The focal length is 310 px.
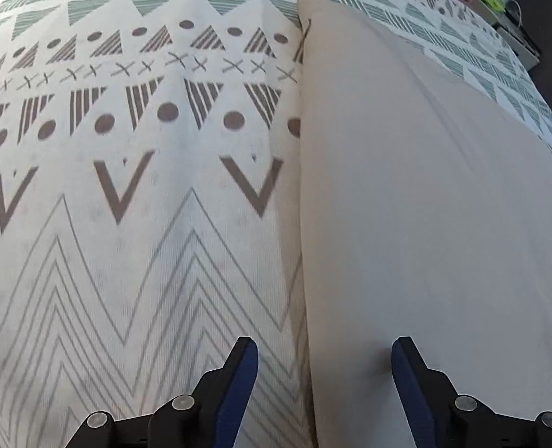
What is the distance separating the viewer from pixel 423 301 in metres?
0.148

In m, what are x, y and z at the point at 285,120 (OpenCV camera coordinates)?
(0.005, -0.069, 0.196)

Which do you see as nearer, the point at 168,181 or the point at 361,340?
the point at 361,340

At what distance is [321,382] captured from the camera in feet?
0.401

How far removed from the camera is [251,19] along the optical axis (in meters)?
0.243

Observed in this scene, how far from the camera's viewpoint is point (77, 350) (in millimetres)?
114

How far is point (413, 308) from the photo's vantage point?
0.144 meters

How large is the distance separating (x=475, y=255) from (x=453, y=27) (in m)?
0.541

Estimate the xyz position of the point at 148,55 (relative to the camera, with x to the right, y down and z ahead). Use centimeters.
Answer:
(-9.9, -12.9, 19.2)

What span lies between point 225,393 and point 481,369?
0.528 feet

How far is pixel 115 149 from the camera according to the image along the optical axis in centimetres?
15.7

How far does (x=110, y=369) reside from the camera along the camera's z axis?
0.114 metres

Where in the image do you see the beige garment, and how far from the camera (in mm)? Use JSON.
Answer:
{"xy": [419, 217], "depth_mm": 171}

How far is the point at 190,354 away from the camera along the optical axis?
127 mm

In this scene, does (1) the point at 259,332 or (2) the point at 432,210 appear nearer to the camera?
(1) the point at 259,332

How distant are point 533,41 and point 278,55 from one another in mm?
1830

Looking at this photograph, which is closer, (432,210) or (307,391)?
(307,391)

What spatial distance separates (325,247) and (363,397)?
7.3 centimetres
